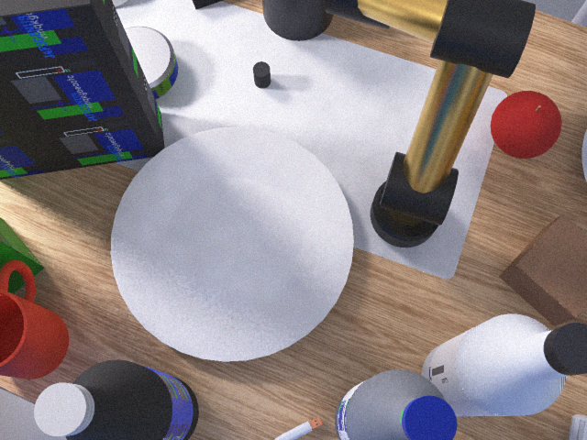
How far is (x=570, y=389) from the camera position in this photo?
0.673 meters

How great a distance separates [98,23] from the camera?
49.9 centimetres

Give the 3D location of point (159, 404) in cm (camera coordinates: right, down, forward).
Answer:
(-9.9, 13.7, 48.5)

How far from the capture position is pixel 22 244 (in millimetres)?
703

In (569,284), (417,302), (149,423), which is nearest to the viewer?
(149,423)

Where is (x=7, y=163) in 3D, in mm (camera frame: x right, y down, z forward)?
(-307, -61, 704)

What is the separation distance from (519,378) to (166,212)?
1.371 feet

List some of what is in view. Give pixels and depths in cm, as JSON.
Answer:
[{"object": "bottle", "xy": [118, 405], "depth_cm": 44.4}]

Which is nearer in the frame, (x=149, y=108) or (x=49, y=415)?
(x=49, y=415)

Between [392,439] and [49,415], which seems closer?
[49,415]

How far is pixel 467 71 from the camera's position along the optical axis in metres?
0.505

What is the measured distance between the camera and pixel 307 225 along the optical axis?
718mm

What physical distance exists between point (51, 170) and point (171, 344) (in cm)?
24.5

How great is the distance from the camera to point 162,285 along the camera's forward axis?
69.7cm

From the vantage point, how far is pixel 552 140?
699 millimetres

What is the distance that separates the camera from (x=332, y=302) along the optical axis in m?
0.680

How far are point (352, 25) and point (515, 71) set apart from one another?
0.203 meters

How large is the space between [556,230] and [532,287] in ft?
0.204
